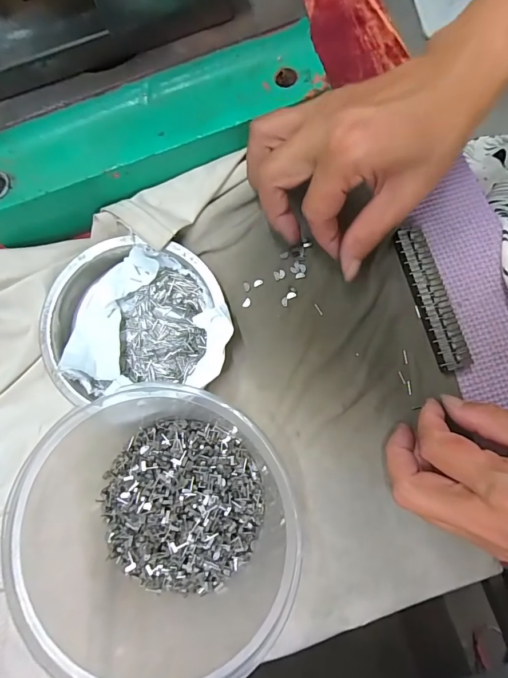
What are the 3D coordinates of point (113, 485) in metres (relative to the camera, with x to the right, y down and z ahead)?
(-0.090, 0.094, 0.241)

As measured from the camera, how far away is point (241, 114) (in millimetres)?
246

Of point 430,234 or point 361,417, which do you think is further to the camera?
point 430,234

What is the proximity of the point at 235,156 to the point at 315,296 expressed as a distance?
0.369ft

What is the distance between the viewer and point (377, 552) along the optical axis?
0.772 feet

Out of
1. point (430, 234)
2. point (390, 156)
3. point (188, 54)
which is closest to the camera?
point (390, 156)

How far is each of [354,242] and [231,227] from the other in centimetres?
9.2

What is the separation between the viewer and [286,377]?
0.252 m

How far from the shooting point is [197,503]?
0.230m

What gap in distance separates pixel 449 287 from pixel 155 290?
0.681ft

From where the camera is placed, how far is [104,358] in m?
0.261

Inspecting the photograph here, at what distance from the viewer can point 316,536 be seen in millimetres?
234

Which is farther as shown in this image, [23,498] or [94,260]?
[94,260]

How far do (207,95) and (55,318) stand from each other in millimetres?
180

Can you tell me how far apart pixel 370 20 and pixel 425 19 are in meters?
1.298

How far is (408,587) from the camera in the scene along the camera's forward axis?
234 millimetres

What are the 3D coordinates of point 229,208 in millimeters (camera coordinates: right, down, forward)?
(-18, -93, 267)

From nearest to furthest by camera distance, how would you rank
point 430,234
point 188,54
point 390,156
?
point 390,156, point 188,54, point 430,234

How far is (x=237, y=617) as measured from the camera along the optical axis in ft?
0.728

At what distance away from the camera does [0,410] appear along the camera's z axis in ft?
0.888

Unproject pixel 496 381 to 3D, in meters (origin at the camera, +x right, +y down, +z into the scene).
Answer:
(0.159, 0.028, 0.247)

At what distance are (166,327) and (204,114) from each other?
14.4cm

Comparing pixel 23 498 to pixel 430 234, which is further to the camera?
pixel 430 234
